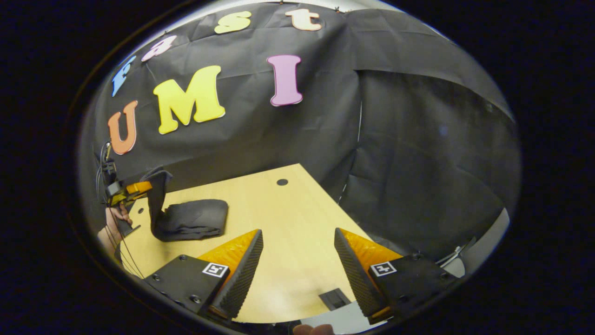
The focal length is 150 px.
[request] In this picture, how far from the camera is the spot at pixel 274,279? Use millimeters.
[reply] The distance from the camera to the spot at pixel 274,279 is 297 mm.
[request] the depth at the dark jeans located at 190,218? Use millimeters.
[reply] The dark jeans located at 190,218 sits 425 mm from the camera.
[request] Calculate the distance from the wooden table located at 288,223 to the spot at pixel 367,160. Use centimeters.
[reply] The vector from the wooden table located at 288,223 to the spot at pixel 367,160 has a length of 72.9 cm.
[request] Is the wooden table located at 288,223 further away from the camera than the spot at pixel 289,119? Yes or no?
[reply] No
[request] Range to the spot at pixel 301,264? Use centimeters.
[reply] The distance between the lens and the spot at pixel 301,264 is 34.6 cm.
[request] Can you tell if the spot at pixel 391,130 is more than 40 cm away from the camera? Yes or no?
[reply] Yes
